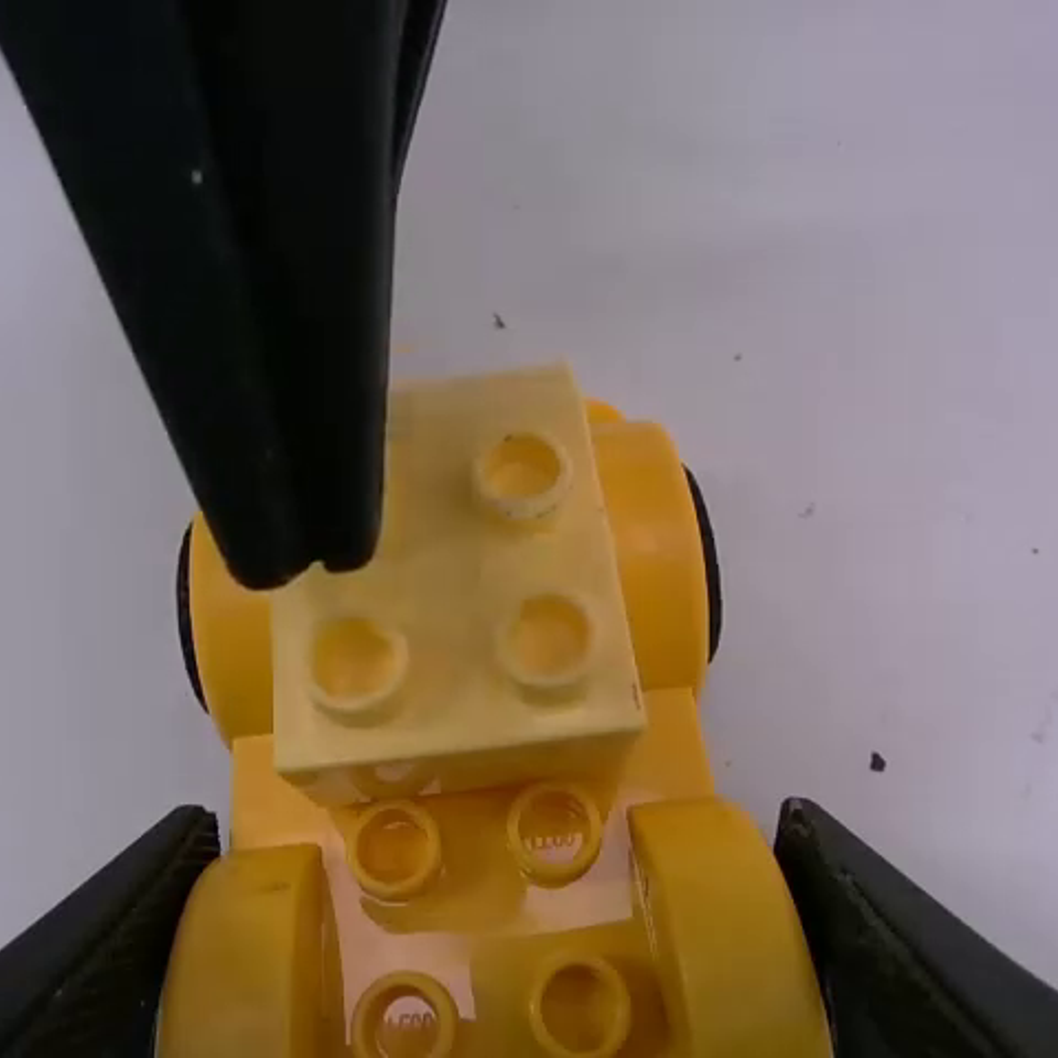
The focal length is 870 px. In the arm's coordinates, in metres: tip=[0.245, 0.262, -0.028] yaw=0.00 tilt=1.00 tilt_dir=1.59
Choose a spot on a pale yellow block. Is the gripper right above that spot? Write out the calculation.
Pale yellow block: at (441, 631)
Spot straight below the gripper: (493, 856)
Offset right in the picture ≈ -0.003 m
Offset up in the picture ≈ 0.014 m
Picture right, in the arm's axes = (cos(yaw), sin(yaw)) = (cos(0.00), sin(0.00)) = (1.000, 0.000)
Picture up, in the arm's axes = (-sin(yaw), cos(yaw)) = (0.000, 1.000)
Move = offset right × picture right + offset up × picture up = -0.003 × (1.000, 0.000) + 0.014 × (0.000, 1.000) = (-0.003, 0.014) m
Target = tip + move = (0.245, 0.262) + (-0.003, 0.014) = (0.242, 0.276) m
Distance to move = √((-0.003)² + 0.014²) = 0.014 m
Lined up (within 0.02 m)? 0.014 < 0.02, so yes
